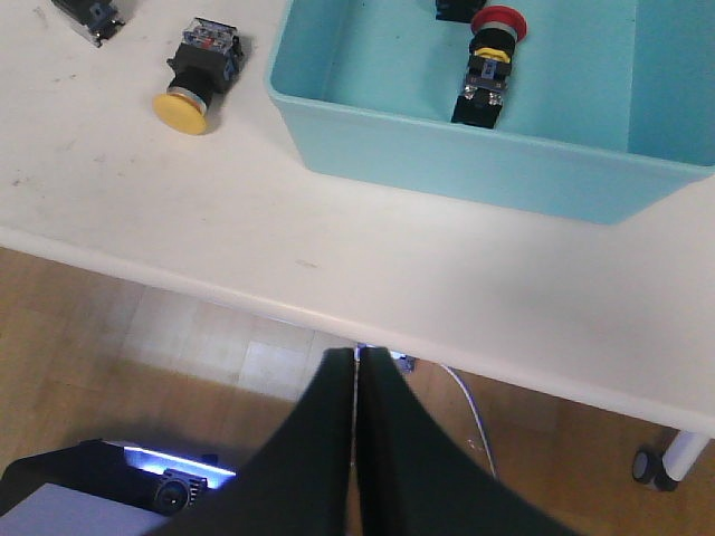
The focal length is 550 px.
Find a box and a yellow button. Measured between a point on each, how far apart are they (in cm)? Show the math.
Box: at (604, 128), depth ~ 38.6 cm
Yellow button: at (174, 111), depth ~ 37.9 cm
Gap across the image ~ 29.7 cm
Depth gap = 38.6 - 37.9 = 0.7 cm
Straight-line distance = sqrt(gap across the image**2 + depth gap**2) = sqrt(29.7**2 + 0.7**2) = 29.7 cm
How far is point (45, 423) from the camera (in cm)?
104.3
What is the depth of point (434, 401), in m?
1.28
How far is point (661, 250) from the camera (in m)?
0.37
